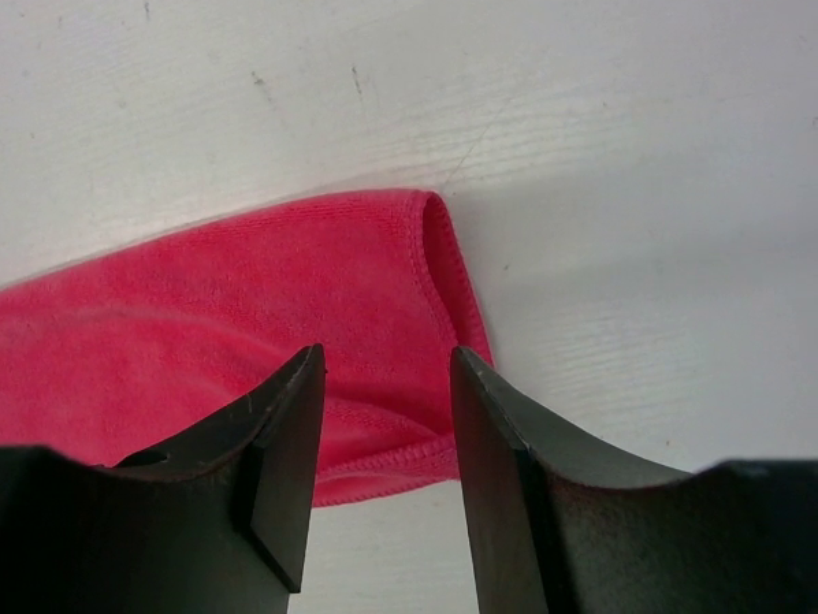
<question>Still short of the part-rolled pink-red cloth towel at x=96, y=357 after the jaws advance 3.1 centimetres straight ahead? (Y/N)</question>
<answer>Y</answer>
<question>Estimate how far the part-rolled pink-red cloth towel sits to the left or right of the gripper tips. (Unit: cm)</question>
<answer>left by 14.1</answer>
